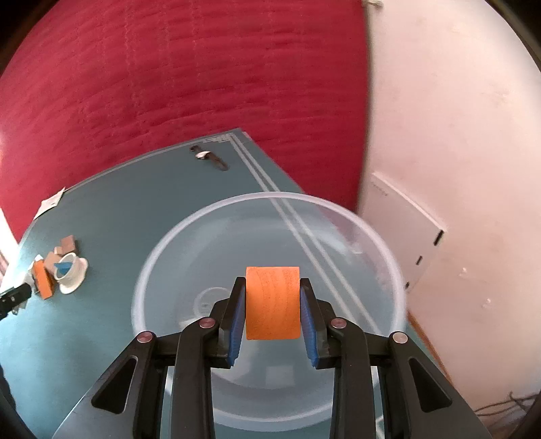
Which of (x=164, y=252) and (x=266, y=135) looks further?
(x=266, y=135)

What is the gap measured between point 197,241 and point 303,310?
15.5cm

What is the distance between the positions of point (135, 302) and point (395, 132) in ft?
2.721

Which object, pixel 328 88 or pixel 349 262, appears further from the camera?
pixel 328 88

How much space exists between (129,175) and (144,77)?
296 millimetres

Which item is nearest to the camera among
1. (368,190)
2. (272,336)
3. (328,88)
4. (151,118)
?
(272,336)

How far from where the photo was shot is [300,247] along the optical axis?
22.3 centimetres

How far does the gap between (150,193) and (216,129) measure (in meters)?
0.327

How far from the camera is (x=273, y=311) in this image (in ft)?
0.358

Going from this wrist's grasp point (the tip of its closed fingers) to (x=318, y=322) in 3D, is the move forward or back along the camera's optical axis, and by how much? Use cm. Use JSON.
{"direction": "back", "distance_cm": 5.1}

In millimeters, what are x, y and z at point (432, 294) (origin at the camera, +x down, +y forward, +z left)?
(241, 574, -597)

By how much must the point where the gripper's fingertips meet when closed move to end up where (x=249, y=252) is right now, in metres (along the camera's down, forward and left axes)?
(-0.013, 0.092, 0.023)

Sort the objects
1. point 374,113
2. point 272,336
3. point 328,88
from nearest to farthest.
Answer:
point 272,336, point 328,88, point 374,113

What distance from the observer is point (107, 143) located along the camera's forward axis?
454 mm

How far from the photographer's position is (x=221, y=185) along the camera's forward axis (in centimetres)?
33.0

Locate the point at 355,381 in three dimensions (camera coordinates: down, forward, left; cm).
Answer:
(4.4, 4.5, -2.5)

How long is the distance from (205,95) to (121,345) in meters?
0.607

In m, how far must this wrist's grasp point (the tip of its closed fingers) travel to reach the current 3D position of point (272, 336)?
0.033

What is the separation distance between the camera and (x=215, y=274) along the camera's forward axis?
0.656 feet

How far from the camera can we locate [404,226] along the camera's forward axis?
67.1 centimetres

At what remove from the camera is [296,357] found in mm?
139

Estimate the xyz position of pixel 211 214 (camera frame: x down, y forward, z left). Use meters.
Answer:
(-0.017, 0.225, 0.065)

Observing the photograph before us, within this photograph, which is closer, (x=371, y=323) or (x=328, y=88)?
(x=371, y=323)

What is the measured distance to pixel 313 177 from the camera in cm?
76.8

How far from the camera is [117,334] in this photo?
14.6 cm

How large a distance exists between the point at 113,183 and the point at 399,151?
0.891m

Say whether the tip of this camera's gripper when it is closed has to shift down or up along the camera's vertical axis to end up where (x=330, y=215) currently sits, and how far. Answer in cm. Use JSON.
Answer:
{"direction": "up", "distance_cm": 5.2}
